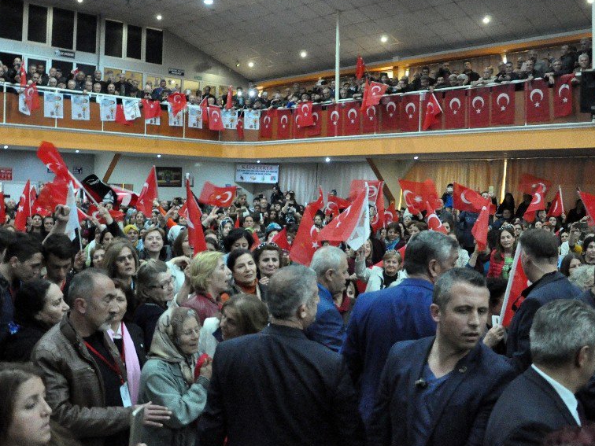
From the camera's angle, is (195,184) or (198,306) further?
(195,184)

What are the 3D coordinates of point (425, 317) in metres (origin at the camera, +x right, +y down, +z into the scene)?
(0.66, 0.48, 3.78)

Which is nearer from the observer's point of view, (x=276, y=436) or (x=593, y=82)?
(x=276, y=436)

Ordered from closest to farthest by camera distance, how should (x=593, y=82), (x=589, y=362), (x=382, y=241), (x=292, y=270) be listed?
(x=589, y=362) < (x=292, y=270) < (x=382, y=241) < (x=593, y=82)

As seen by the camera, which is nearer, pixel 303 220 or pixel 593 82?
pixel 303 220

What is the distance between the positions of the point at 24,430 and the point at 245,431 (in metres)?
1.02

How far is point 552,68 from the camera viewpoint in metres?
16.5

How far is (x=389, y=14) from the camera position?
23271 mm

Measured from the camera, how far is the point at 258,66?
101 ft

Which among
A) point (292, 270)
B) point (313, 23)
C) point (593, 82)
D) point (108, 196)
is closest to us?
point (292, 270)

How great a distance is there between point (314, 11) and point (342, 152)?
18.8 ft

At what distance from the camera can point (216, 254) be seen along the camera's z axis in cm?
537

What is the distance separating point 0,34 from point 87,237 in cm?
1664

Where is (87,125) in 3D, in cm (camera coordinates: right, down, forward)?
(-645, -300, 2285)

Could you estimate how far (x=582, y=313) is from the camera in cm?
276

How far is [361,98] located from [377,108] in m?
0.61

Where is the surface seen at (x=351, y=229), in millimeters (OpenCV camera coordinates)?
(583, 68, 7994)

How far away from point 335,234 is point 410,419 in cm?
522

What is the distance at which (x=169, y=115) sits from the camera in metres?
24.1

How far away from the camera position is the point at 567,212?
62.5 feet

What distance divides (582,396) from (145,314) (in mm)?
2960

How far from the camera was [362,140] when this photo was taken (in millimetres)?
21229

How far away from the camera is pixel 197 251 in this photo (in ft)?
27.7
